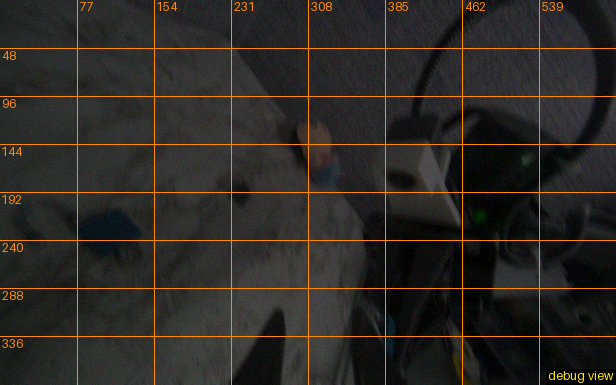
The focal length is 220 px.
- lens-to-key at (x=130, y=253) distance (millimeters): 220
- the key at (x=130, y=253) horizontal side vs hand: left
